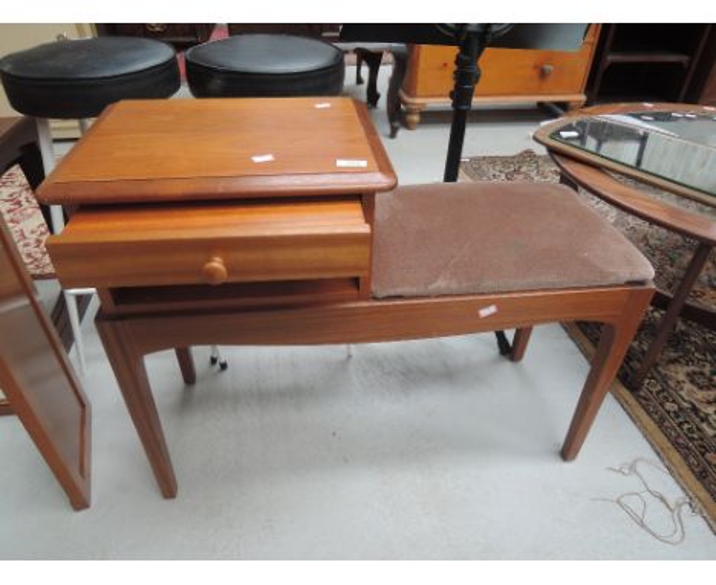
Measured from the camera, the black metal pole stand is 132 cm away.
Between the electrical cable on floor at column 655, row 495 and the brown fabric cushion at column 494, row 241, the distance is 60 cm.
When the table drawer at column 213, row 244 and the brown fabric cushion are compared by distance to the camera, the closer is the table drawer.
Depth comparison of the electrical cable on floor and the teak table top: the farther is the electrical cable on floor.
